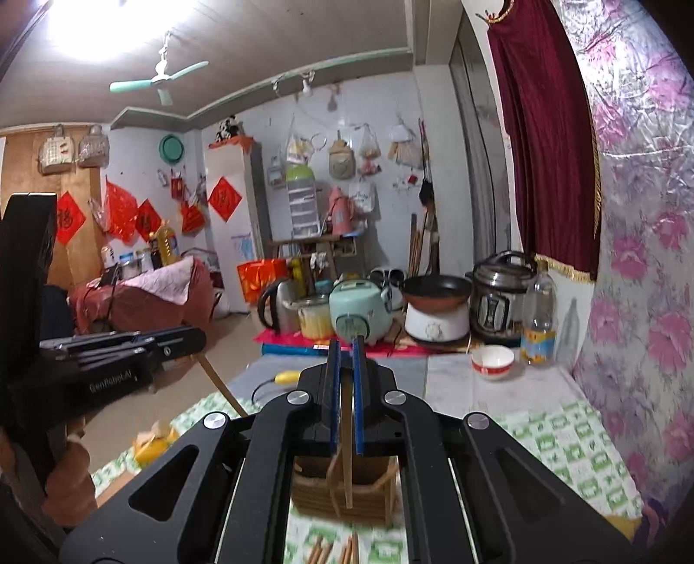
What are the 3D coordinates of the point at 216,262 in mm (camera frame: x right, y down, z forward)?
(-1500, -177, 2791)

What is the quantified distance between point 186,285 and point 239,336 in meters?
0.712

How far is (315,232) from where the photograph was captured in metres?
2.196

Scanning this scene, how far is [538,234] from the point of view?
773 millimetres

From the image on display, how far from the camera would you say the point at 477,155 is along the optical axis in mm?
1882

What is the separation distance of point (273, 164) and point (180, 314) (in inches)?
65.96

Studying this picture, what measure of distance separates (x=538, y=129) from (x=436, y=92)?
156.5 centimetres

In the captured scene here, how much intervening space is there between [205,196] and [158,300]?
165.4 cm

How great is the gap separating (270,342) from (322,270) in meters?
1.156

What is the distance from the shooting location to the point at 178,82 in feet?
4.552

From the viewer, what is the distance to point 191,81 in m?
1.460

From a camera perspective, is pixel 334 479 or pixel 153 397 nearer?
pixel 334 479

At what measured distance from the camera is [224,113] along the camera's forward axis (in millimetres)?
2296

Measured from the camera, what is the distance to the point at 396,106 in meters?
2.028

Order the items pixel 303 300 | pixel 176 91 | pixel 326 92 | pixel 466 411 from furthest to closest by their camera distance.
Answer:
1. pixel 326 92
2. pixel 176 91
3. pixel 303 300
4. pixel 466 411

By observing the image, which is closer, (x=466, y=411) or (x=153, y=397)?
(x=466, y=411)

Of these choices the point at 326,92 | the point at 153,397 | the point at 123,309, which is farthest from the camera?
the point at 326,92

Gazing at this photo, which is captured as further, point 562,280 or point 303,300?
point 303,300

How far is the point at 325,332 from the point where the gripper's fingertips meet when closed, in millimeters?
902

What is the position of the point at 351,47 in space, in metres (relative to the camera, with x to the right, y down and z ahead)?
(0.028, -1.781, 1.498)

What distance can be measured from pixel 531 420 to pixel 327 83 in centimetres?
282.2

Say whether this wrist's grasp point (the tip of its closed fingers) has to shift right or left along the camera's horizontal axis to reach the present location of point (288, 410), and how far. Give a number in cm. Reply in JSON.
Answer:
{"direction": "left", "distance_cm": 1.8}

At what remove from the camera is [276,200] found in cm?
255.4

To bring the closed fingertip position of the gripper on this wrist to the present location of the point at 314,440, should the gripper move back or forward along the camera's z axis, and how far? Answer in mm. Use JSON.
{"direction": "back", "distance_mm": 67}

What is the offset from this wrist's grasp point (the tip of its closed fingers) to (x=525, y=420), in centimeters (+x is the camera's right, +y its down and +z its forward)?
(36.3, 25.6, 26.9)

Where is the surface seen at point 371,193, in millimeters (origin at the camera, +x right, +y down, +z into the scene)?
(208, -746, 2275)

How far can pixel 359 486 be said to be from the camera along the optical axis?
0.810ft
